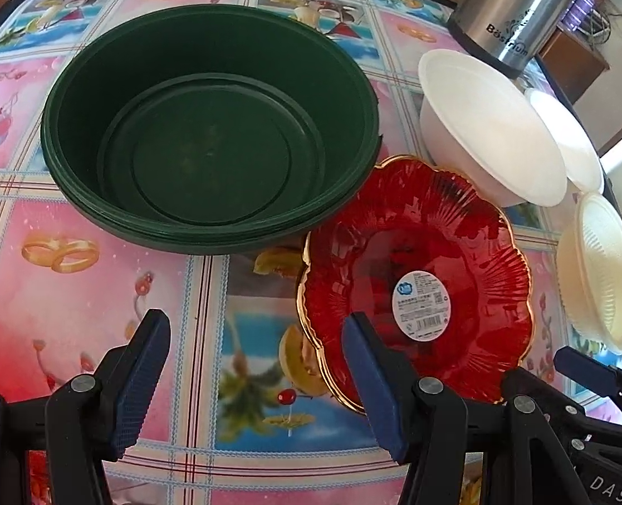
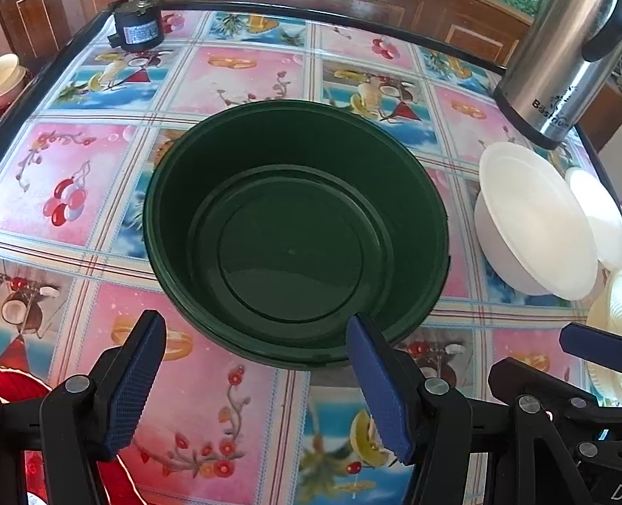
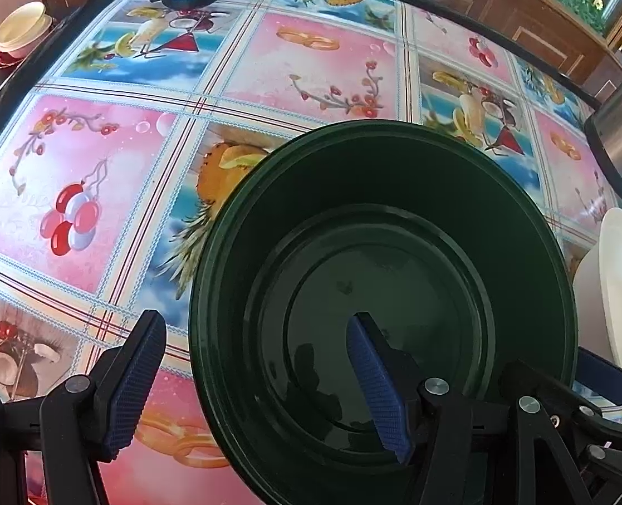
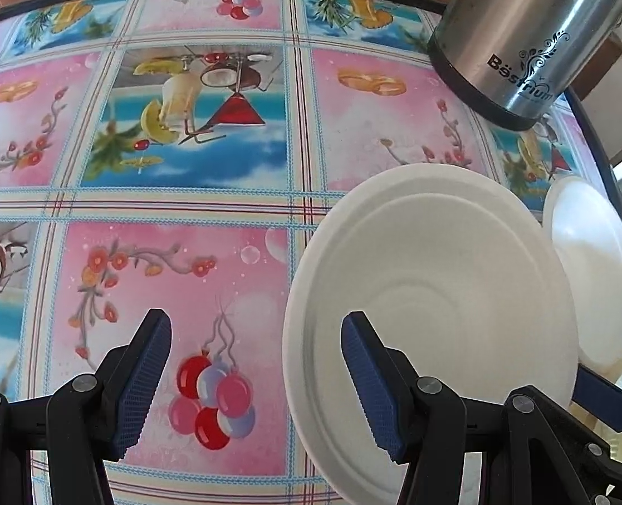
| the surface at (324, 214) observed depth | 0.181 meters |
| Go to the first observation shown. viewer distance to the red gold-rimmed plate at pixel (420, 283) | 0.200 meters |
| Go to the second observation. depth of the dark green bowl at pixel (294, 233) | 0.236 meters |
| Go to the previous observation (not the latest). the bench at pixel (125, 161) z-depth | 0.174 meters |
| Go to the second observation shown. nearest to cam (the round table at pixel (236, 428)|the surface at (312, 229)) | the round table at pixel (236, 428) |
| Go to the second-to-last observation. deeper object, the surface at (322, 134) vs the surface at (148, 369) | the surface at (322, 134) |
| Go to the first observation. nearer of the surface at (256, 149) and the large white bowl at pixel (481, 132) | the surface at (256, 149) |
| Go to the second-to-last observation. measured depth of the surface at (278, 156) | 0.124 meters |
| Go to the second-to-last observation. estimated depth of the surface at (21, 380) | 0.121 meters |
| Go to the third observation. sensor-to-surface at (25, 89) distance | 0.177 meters |
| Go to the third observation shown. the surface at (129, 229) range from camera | 0.162 meters |
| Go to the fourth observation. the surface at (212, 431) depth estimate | 0.135 meters |
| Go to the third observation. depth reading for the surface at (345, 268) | 0.176 meters |
